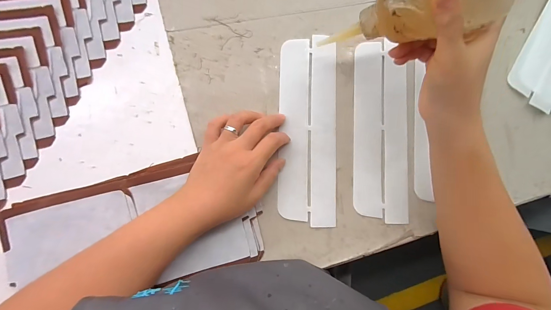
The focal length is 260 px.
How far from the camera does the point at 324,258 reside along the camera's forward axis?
0.988ft

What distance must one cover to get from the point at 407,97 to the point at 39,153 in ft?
1.415

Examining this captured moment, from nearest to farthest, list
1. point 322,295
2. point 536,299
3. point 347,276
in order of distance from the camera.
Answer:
1. point 322,295
2. point 536,299
3. point 347,276

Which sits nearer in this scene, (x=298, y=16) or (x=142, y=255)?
(x=142, y=255)

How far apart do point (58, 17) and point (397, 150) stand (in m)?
0.412

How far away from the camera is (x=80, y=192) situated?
0.913 ft

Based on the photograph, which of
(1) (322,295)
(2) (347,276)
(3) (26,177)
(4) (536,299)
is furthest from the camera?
(2) (347,276)

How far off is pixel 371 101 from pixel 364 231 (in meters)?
0.159

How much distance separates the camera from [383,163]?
0.320m

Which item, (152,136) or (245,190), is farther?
(152,136)

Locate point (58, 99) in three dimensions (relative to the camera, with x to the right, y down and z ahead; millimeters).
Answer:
(-235, -60, 282)

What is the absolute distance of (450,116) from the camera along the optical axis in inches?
9.31

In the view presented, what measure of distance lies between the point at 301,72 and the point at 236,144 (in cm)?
12.7

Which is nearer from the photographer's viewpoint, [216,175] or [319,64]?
[216,175]

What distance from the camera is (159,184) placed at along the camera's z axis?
282 mm

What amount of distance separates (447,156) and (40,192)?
0.422 metres

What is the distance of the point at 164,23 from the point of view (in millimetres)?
301

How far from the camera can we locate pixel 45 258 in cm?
26.4

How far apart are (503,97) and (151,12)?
18.14 inches

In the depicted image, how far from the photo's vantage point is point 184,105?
29.8 cm

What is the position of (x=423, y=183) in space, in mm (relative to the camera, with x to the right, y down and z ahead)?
(183, 35, 322)

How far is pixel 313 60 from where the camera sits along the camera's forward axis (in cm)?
31.9

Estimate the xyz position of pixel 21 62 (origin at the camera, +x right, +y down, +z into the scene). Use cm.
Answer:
(-26.6, -9.7, 27.3)
